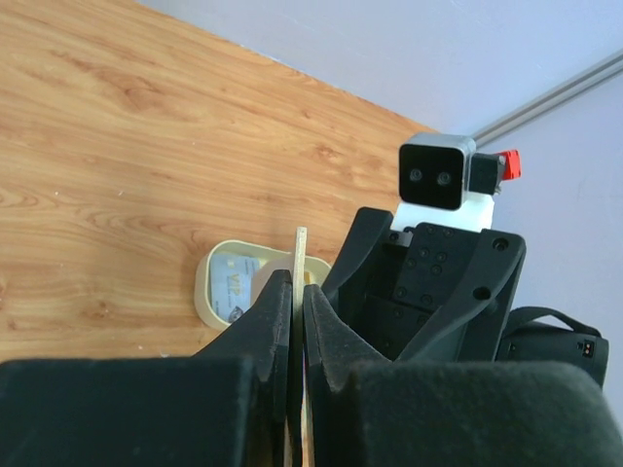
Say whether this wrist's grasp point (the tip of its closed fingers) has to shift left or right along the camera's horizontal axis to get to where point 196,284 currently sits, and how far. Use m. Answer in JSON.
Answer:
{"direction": "left", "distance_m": 0.130}

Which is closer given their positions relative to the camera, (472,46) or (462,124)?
(472,46)

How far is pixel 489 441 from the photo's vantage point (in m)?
0.031

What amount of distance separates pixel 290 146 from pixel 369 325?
0.469 meters

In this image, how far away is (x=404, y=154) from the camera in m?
0.262

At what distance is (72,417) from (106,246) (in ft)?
1.516

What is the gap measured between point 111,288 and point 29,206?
0.375 ft

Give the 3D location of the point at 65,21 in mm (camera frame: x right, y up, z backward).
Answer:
(-300, 258, -503)

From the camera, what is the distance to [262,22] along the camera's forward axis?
0.635 m

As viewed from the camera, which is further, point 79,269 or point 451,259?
point 79,269

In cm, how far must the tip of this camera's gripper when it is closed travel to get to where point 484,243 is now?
11.6

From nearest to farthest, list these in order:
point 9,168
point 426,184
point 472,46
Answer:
point 426,184 → point 9,168 → point 472,46

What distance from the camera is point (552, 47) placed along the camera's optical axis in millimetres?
737

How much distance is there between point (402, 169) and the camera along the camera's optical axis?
10.49 inches

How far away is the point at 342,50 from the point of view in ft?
2.303

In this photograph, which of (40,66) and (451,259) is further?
(40,66)

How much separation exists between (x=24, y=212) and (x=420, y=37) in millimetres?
620

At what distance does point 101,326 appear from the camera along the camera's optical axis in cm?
41.8

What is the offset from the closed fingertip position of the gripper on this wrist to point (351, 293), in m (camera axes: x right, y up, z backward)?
(0.025, -0.012, -0.075)

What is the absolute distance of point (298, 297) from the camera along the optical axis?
4.97 inches

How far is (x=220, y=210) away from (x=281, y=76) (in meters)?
0.289

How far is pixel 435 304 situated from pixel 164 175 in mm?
396

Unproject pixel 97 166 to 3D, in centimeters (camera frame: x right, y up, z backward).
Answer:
(-24.2, 7.5, -46.9)

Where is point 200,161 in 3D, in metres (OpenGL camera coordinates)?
(-0.147, 0.096, -0.552)

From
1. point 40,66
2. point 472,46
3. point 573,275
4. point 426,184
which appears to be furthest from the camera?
point 573,275

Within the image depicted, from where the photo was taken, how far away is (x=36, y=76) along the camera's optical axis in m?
0.460

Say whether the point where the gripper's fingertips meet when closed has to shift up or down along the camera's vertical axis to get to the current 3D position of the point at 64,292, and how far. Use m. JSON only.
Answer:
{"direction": "down", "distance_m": 0.038}
